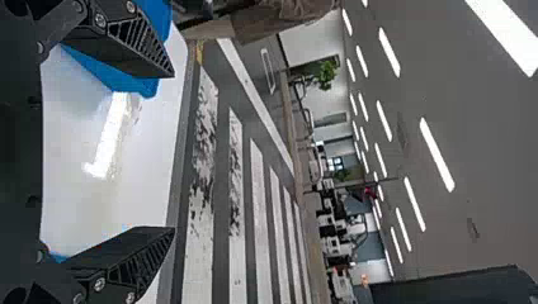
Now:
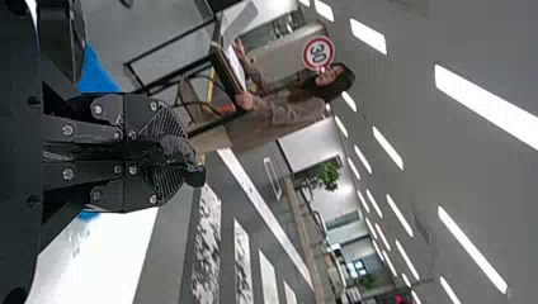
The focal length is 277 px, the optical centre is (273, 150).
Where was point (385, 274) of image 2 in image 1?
[358, 170]
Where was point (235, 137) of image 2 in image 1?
[239, 26]
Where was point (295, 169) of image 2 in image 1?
[291, 64]
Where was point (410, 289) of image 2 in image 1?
[377, 184]
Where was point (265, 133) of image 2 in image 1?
[269, 26]
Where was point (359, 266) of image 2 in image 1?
[338, 162]
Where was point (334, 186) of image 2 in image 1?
[328, 86]
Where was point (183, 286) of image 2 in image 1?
[186, 160]
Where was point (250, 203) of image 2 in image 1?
[245, 94]
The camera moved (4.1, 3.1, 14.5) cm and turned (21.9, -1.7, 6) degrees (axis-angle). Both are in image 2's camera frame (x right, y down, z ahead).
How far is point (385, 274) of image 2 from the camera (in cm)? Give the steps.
Match in image 1: (358, 170)
Lens distortion: small
Corrected for the turn = (358, 170) rotated by (-21.9, 1.7, -6) degrees = (384, 275)
Parallax in x = 384 - 385 = -1 px, too small to triangulate
Depth by eye ≈ 1141.2 cm
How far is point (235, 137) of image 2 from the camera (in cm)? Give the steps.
Match in image 1: (239, 26)
Lens distortion: small
Corrected for the turn = (239, 26) rotated by (-21.9, 1.7, -6) degrees = (244, 143)
Parallax in x = 244 - 235 = 9 px, too small to triangulate
Depth by eye ≈ 180.2 cm
